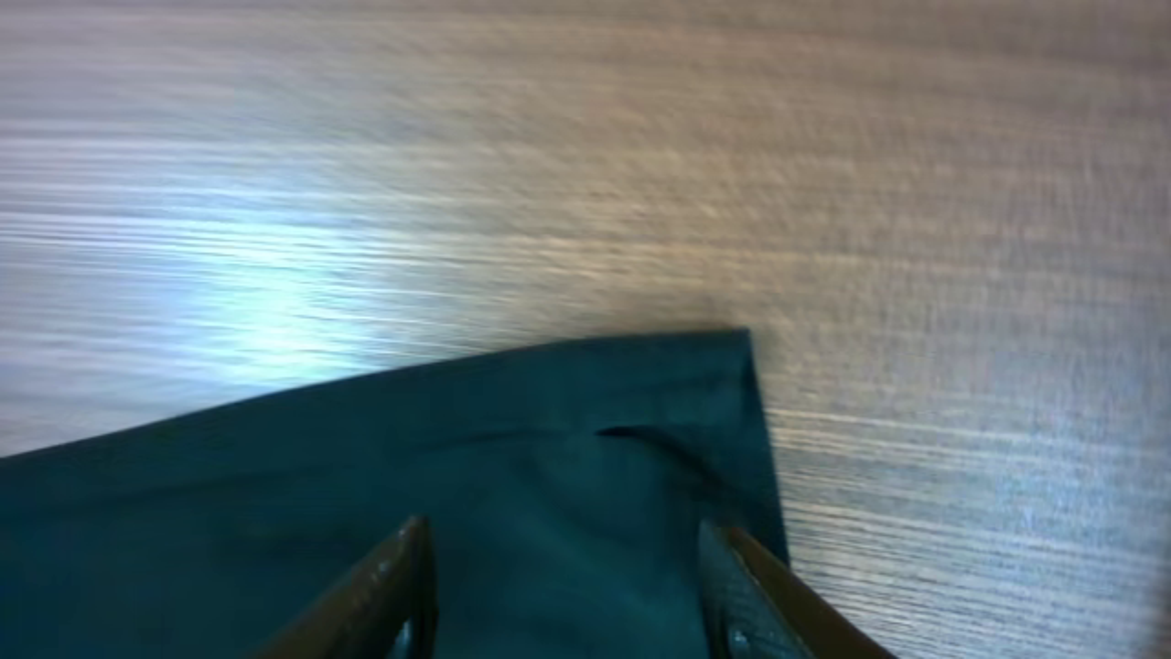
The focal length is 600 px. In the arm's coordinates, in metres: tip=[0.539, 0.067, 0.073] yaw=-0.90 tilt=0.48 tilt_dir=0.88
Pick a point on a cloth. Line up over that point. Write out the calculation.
Cloth: at (562, 449)
Where the gripper would land: (609, 461)
Gap right in the picture ≈ -0.013 m
Gap up in the picture ≈ 0.003 m
Picture right, in the arm's axes = (cos(yaw), sin(yaw)) = (cos(-0.90), sin(-0.90)) = (0.622, -0.783)
Picture up, in the arm's axes = (-sin(yaw), cos(yaw)) = (0.783, 0.622)
Move = gap right × picture right + gap up × picture up = -0.013 × (0.622, -0.783) + 0.003 × (0.783, 0.622) = (-0.006, 0.012) m
New position = tip + move = (0.539, 0.067) + (-0.006, 0.012) = (0.533, 0.079) m
Length of the move = √((-0.006)² + 0.012²) = 0.013 m
Lined up to begin with (within 0.02 m)? 0.013 < 0.02, so yes
